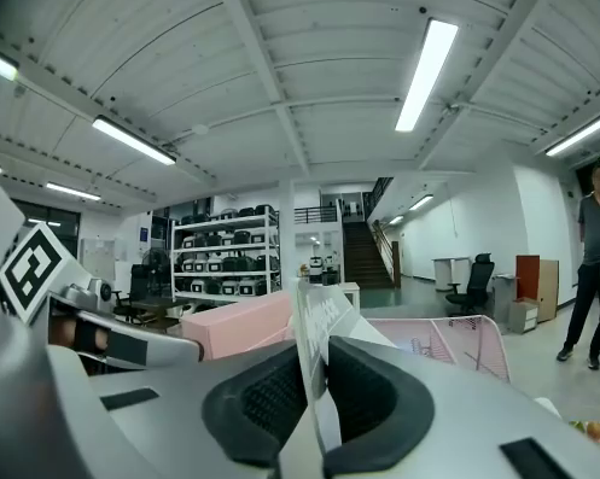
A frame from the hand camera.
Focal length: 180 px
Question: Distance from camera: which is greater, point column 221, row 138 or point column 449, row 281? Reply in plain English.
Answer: My answer is point column 449, row 281.

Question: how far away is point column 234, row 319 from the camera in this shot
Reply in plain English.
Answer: 0.22 m or so.

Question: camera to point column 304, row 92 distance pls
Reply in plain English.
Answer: It's roughly 1.66 m from the lens.

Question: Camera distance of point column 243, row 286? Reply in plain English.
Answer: Its depth is about 2.92 m.

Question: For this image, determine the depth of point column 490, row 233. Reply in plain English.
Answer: The camera is 2.12 m from point column 490, row 233.

